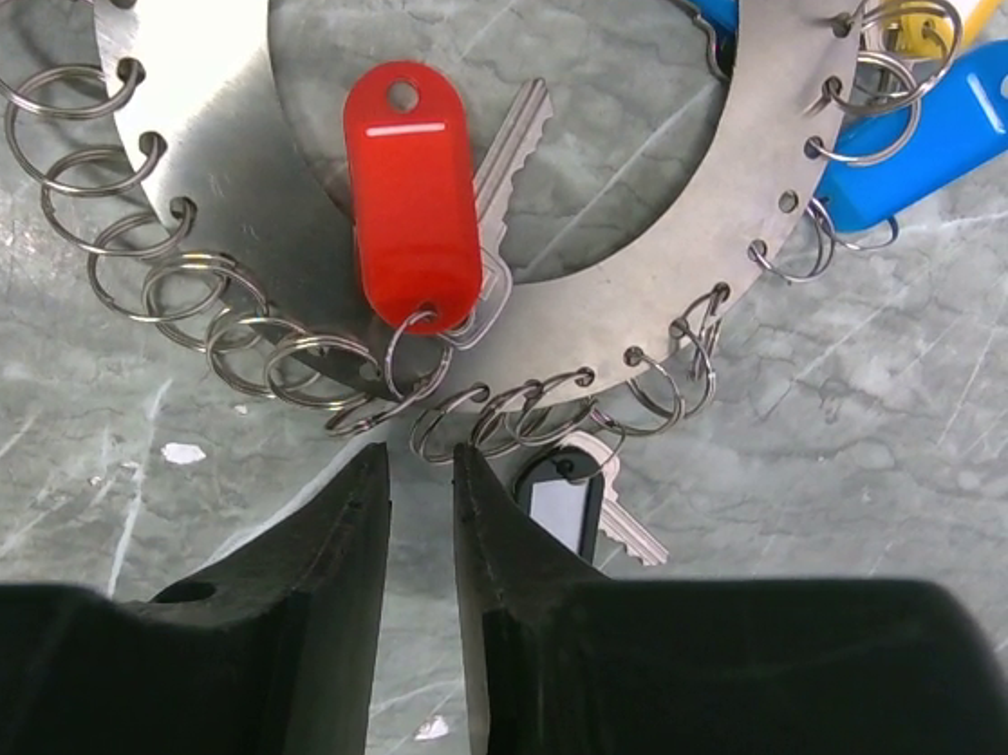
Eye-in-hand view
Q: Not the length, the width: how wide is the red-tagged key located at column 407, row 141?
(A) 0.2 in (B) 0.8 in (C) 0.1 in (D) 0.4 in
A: (B) 0.8 in
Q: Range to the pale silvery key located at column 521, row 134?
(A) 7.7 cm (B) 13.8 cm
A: (B) 13.8 cm
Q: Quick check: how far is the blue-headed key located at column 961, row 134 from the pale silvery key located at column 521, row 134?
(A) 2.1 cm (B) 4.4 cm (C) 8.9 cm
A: (C) 8.9 cm
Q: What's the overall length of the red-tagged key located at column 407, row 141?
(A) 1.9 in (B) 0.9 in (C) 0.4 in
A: (A) 1.9 in
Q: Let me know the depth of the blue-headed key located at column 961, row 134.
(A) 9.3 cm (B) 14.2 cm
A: (B) 14.2 cm
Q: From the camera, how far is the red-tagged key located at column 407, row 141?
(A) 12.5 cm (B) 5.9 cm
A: (A) 12.5 cm
